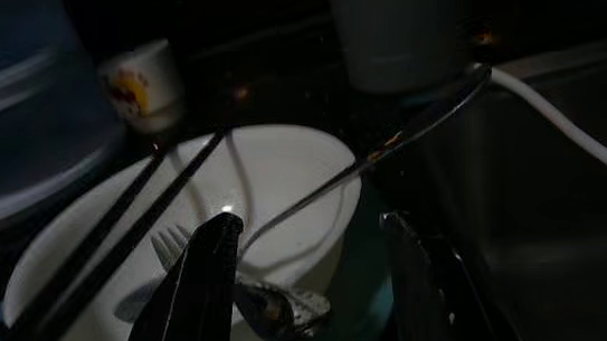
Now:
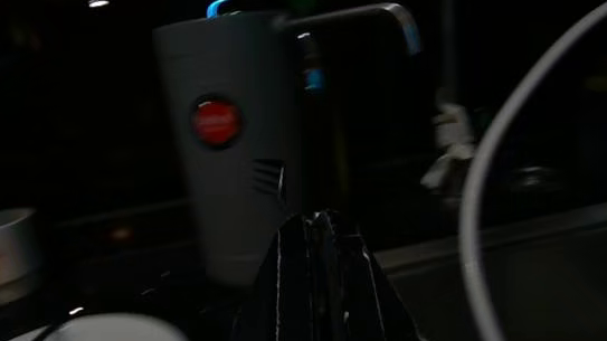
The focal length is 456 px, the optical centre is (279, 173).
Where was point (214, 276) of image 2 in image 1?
[359, 84]
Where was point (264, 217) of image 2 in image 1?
[415, 6]
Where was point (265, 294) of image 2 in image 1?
on the gripper
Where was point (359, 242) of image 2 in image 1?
on the gripper
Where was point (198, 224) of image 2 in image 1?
[338, 25]
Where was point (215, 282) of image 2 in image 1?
[360, 90]
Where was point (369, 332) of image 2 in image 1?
on the gripper
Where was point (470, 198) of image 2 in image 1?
out of view
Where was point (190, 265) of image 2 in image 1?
[330, 81]
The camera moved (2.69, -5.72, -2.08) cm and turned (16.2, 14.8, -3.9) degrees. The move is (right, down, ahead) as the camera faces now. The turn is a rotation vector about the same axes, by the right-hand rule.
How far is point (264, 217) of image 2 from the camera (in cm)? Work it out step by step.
Same point in image 1: (415, 6)
Lens distortion: small
Corrected for the turn = (415, 6) rotated by (-16.2, -14.8, 3.9) degrees = (294, 151)
Shift in y = 151 - 217 = -66 px
Pixels from centre = 151 - 173 = -22 px
Depth = (focal length · move down - pixels from centre · move ahead) / shift = (456 · (-5.72) - (-22) · (-2.08)) / (-66) = (-2608.32 - 45.76) / (-66) = -2654.08 / (-66) = 40.2 cm
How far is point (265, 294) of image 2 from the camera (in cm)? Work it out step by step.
Same point in image 1: it moves with the camera, so can't triangulate
Depth ≈ 7.7 cm
